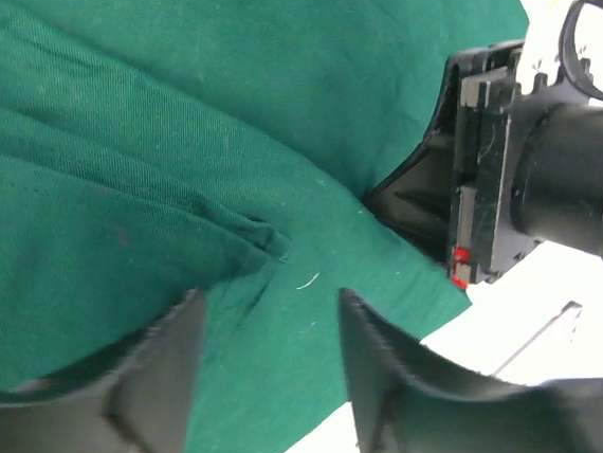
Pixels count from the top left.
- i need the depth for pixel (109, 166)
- Roughly 0.140 m.
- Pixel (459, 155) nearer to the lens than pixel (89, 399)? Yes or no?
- No.
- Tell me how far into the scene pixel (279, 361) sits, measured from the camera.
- Roughly 0.198 m.
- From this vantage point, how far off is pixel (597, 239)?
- Roughly 0.145 m.
